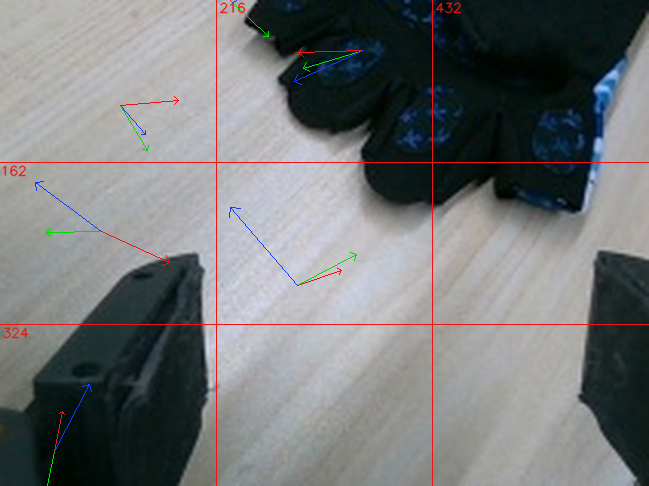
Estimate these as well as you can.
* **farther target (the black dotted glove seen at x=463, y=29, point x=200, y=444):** the black dotted glove seen at x=463, y=29
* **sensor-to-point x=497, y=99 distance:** 154 millimetres
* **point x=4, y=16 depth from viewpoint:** 162 millimetres
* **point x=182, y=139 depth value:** 150 millimetres
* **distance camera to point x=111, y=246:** 134 millimetres
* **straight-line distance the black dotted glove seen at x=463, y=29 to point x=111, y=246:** 94 millimetres
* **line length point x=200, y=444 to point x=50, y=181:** 64 millimetres
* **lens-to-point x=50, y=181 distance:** 140 millimetres
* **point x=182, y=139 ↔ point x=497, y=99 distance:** 73 millimetres
